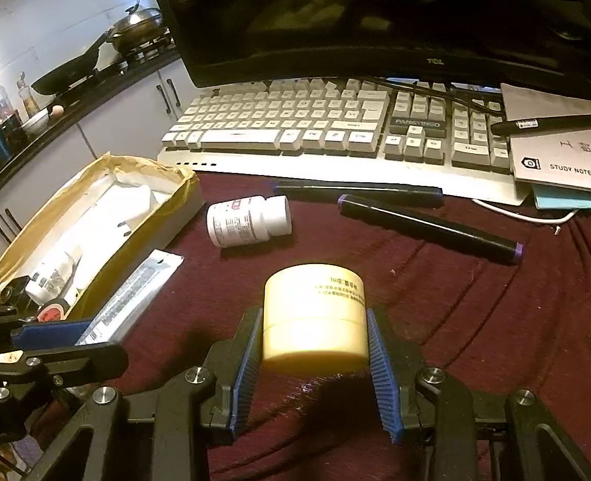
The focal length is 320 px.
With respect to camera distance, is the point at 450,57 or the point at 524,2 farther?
the point at 450,57

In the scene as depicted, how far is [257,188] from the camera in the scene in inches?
11.85

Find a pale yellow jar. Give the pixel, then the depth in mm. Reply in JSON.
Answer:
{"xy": [314, 312], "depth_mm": 104}

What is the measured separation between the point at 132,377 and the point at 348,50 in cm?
38.5

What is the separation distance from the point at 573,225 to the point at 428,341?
0.540 feet

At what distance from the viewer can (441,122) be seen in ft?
0.903

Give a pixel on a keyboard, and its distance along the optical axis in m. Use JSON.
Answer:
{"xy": [309, 126], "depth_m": 0.313}

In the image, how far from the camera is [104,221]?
0.323 m

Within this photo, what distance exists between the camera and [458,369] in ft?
0.486

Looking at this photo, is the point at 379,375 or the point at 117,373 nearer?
the point at 379,375

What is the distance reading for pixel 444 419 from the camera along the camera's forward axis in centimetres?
6.0

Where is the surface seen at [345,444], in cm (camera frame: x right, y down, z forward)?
(2.4, 10.2, 13.5)

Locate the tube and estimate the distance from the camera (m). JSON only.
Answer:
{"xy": [131, 294], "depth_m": 0.146}

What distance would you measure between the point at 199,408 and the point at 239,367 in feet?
0.059

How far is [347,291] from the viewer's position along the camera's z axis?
0.111 meters

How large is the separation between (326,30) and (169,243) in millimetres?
288

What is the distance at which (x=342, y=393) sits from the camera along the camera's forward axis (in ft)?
0.511

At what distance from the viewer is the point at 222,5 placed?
32.5 cm

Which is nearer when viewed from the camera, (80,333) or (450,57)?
(80,333)

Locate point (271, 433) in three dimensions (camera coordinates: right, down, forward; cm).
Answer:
(-1.4, 10.2, 14.7)
